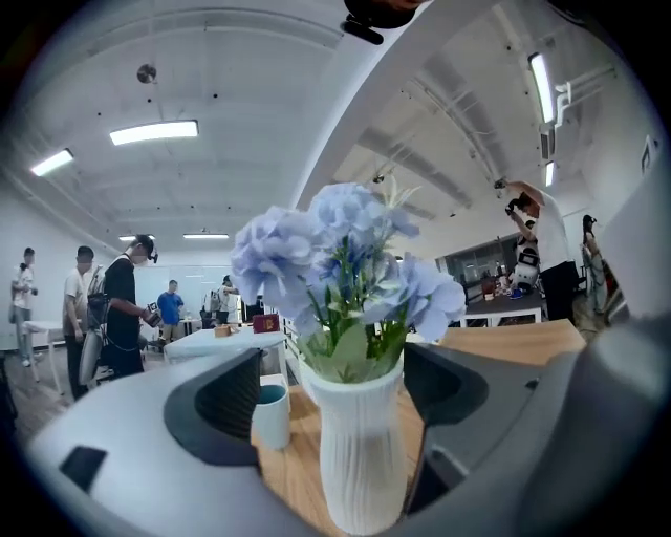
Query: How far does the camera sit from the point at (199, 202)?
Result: approx. 321 cm
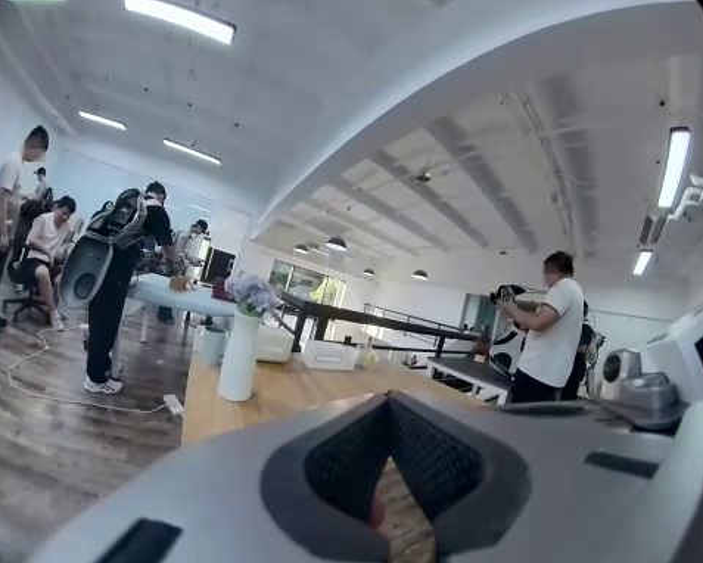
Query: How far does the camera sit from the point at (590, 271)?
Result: approx. 367 cm
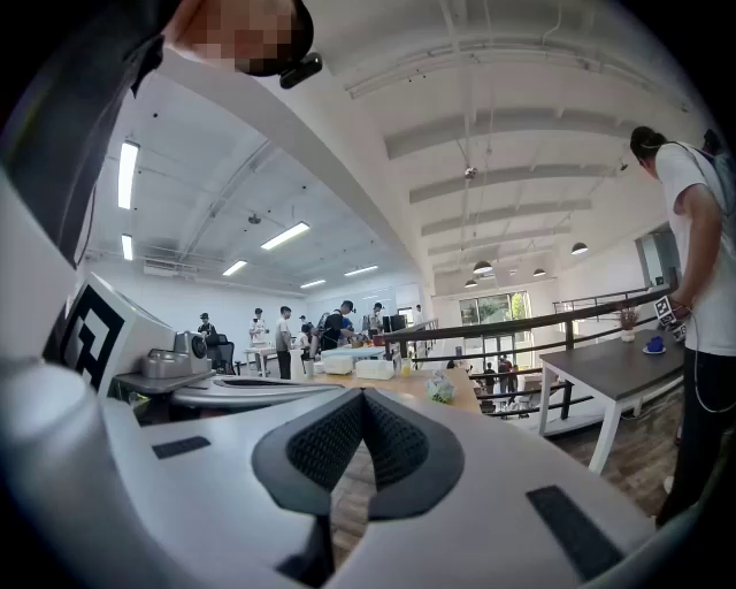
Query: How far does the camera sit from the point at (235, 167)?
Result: approx. 182 cm
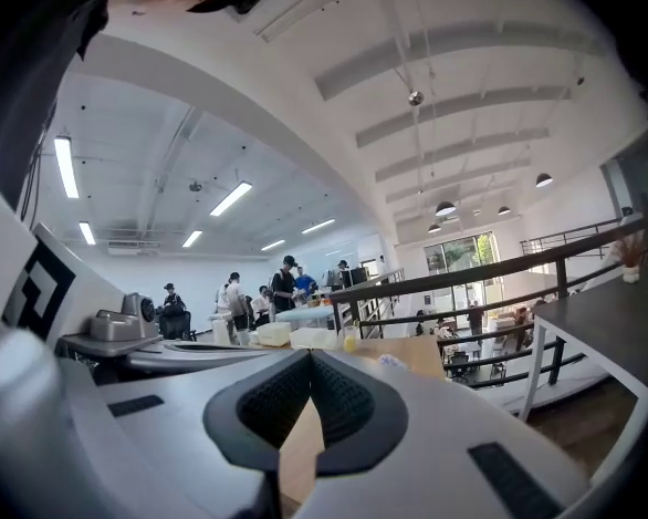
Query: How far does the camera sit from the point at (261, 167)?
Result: approx. 322 cm
